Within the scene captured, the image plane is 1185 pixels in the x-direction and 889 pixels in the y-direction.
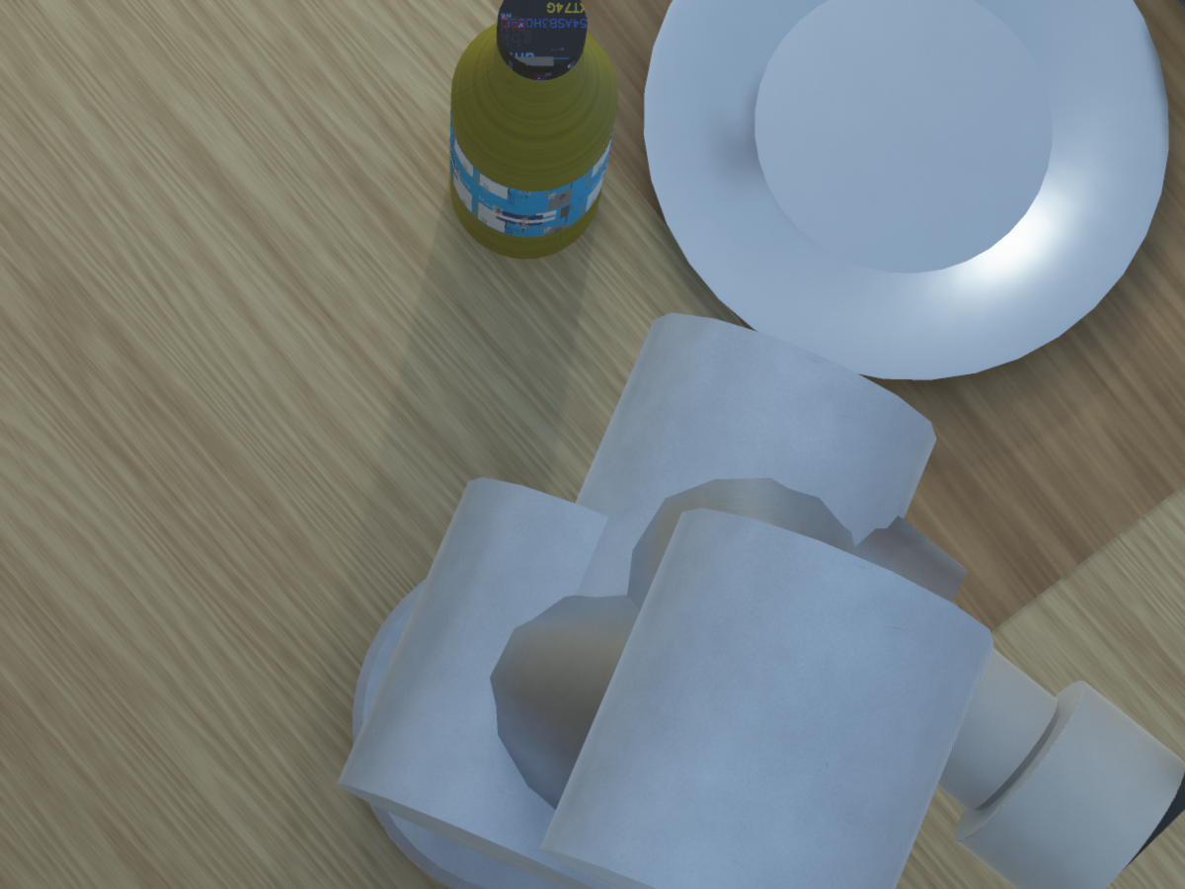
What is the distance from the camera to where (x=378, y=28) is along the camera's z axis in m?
1.420

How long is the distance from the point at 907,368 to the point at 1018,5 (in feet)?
0.514

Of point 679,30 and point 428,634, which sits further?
point 679,30

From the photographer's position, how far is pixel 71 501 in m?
1.384

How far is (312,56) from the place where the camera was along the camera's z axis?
1.417 metres

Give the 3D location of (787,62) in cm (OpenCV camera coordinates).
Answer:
(7.8, -15.2, 142.0)

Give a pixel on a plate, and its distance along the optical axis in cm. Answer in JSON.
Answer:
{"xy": [908, 169], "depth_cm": 141.5}

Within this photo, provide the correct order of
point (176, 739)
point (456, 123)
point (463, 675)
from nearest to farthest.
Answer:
point (463, 675) < point (456, 123) < point (176, 739)

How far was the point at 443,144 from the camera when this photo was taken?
1414 mm

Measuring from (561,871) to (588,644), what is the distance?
0.278ft

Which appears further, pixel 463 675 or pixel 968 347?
pixel 968 347

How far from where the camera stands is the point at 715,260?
139.6 cm

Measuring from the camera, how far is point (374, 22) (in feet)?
4.660

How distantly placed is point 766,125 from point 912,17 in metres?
0.074

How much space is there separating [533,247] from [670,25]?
0.106 m

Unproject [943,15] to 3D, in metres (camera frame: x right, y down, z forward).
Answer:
(0.140, -0.171, 1.426)

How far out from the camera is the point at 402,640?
1.214 meters

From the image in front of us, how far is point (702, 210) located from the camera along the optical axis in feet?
4.594
